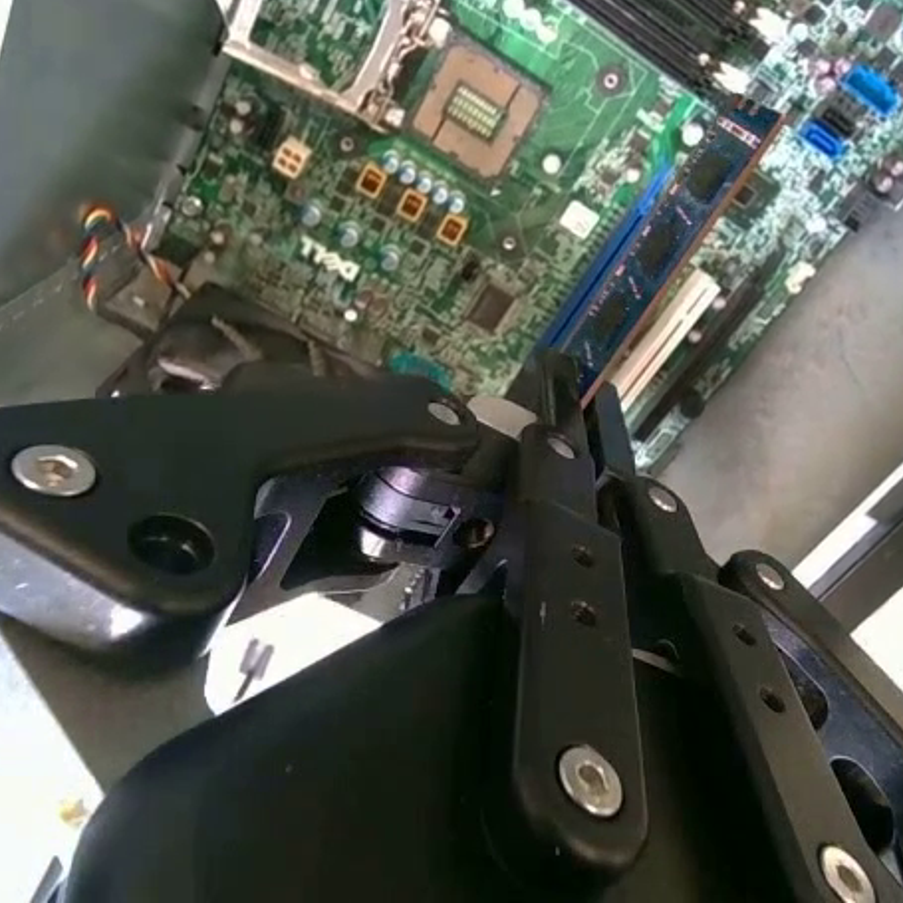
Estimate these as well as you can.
gripper opening for the processor chip at (475,114): 40 millimetres
the processor chip at (475,114) depth from viewpoint: 305 millimetres
